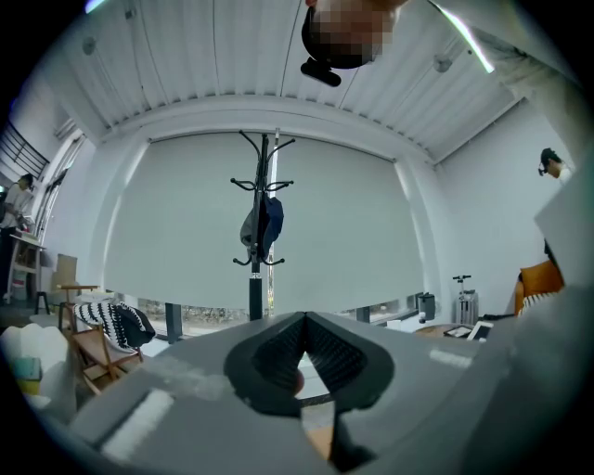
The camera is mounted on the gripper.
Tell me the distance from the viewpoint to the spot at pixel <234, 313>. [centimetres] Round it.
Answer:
105
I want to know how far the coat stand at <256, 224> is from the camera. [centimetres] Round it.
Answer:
55
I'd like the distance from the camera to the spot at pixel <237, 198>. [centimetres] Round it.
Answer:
108
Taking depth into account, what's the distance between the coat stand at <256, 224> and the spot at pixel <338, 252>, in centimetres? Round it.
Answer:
80
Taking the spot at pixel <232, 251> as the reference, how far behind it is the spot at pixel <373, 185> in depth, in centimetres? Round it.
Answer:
46
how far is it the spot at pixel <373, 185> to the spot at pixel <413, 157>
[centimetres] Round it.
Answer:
104
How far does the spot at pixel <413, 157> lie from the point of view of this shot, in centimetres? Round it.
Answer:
155
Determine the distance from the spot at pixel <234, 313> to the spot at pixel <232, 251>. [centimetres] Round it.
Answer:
54
